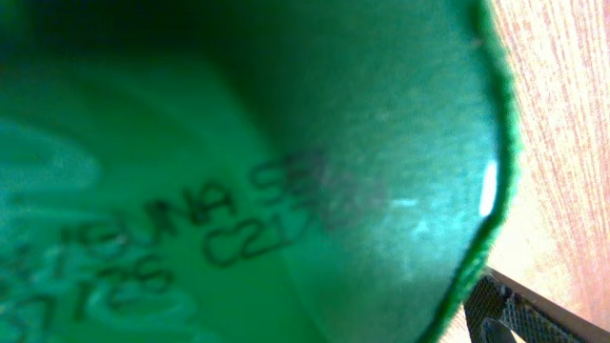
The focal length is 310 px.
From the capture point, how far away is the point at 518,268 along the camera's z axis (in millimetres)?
210

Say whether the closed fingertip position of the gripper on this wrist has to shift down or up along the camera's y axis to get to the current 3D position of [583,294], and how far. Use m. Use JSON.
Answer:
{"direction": "down", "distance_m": 0.071}

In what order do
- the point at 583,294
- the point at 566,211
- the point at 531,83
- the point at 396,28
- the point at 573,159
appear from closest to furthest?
the point at 396,28 → the point at 531,83 → the point at 573,159 → the point at 566,211 → the point at 583,294

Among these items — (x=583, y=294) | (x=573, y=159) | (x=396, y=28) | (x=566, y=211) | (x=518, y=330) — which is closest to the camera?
(x=518, y=330)

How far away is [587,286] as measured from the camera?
25.7 cm

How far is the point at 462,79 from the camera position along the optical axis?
5.01 inches

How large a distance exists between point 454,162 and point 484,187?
0.03 m

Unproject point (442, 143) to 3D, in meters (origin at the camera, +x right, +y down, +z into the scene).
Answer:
(0.059, -0.012, 0.133)

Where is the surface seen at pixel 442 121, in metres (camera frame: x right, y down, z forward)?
(0.057, -0.021, 0.130)

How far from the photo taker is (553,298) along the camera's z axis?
0.25m

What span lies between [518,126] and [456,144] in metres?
0.04

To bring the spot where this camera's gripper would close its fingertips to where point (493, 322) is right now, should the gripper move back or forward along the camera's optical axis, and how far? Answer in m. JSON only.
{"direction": "back", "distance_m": 0.018}

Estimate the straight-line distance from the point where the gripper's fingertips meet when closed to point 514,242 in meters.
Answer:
0.17

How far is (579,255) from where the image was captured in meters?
0.23

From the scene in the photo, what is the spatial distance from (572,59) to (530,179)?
0.209 ft

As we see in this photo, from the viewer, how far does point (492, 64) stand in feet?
0.42

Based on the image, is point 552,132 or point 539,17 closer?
point 539,17

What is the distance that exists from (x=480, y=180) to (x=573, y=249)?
136mm

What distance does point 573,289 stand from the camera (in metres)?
0.25

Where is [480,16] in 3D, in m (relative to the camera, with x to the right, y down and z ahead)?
(0.067, -0.060, 0.118)

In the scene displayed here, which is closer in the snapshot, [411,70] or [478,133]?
[411,70]

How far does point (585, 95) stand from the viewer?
15.5 cm

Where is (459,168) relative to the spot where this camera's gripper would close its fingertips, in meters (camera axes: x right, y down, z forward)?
(0.072, -0.036, 0.048)

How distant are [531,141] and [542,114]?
1.4 centimetres

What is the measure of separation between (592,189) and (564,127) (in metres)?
0.07

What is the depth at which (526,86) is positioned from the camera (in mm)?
140
